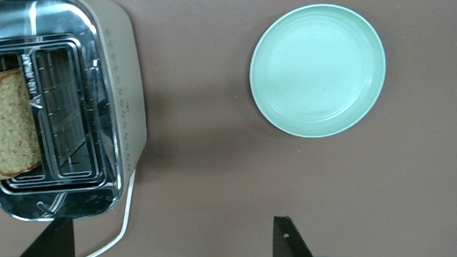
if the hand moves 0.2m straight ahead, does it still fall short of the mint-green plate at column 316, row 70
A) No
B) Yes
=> B)
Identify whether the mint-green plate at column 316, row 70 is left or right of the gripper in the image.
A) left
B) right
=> B)
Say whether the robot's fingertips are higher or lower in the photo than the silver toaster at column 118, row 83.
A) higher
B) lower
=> B)
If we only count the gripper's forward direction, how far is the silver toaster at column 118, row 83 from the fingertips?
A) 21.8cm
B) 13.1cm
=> A)
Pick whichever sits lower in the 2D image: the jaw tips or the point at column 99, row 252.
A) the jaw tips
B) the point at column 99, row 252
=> B)
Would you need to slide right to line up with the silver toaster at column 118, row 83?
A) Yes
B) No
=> B)
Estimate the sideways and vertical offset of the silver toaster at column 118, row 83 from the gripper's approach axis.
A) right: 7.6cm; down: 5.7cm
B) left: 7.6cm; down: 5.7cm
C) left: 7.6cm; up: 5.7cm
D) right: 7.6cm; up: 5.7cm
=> C)
